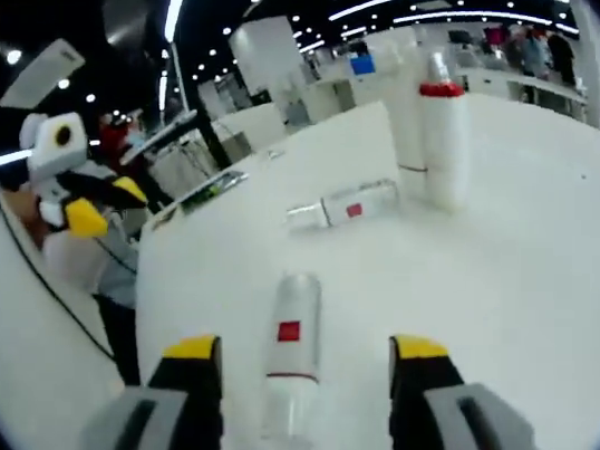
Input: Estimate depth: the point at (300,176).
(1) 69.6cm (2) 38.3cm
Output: (2) 38.3cm
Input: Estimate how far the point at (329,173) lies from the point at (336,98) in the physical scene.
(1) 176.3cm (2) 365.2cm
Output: (2) 365.2cm
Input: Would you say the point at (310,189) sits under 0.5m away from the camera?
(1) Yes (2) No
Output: (1) Yes
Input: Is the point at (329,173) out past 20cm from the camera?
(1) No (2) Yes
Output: (2) Yes
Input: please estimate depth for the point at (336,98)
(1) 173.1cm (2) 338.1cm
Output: (2) 338.1cm
